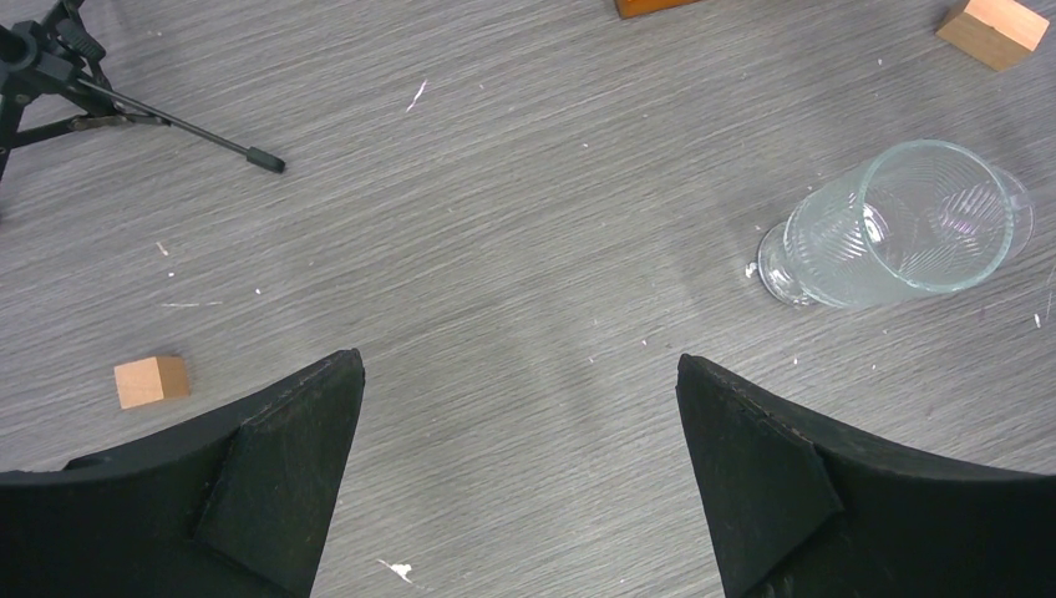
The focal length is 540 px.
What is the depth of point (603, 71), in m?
0.354
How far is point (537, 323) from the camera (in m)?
0.332
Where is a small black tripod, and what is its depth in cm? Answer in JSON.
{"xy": [49, 50], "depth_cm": 27.7}
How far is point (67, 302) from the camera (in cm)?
32.8
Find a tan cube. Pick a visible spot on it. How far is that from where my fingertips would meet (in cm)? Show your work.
Where the fingertips would meet: pixel (516, 367), depth ≈ 14.9 cm
Tan cube: pixel (152, 379), depth ≈ 29.9 cm
Forward = object depth - fingertip depth = 29.9 - 14.9 = 15.0 cm
Right of the fingertips ≈ -20.7 cm
Down from the fingertips ≈ 2.6 cm
Straight-line distance = sqrt(forward^2 + right^2 + down^2) = sqrt(15.0^2 + (-20.7)^2 + 2.6^2) = 25.7 cm
